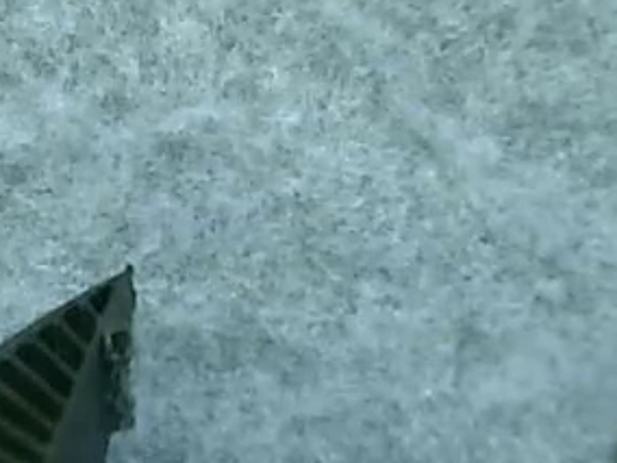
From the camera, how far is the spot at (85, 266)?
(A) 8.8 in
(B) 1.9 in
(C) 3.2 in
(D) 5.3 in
D
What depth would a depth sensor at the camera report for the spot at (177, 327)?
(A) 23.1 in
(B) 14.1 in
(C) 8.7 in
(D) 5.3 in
D
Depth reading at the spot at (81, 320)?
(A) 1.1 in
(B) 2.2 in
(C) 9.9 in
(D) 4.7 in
D
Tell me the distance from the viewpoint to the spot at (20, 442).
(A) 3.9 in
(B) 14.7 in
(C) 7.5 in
A
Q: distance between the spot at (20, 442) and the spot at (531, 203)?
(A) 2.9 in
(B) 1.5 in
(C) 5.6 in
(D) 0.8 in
A
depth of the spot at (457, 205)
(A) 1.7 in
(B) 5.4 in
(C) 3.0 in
B
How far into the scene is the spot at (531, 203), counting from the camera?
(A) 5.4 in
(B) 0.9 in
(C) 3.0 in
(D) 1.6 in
A
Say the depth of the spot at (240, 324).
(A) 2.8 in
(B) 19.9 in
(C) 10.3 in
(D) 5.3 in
D
